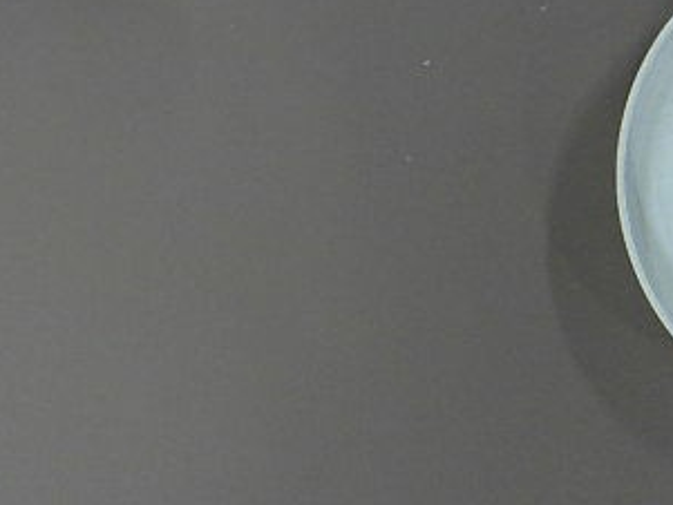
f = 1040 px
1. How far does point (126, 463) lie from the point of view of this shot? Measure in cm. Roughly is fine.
41
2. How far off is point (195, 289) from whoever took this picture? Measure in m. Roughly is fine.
0.42
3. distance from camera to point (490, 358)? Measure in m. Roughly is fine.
0.44
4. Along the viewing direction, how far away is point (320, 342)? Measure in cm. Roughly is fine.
43
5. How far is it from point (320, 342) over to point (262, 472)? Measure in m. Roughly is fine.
0.06
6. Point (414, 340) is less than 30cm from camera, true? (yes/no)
no
